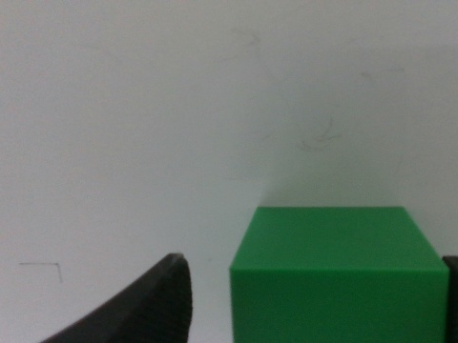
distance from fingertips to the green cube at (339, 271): 2cm
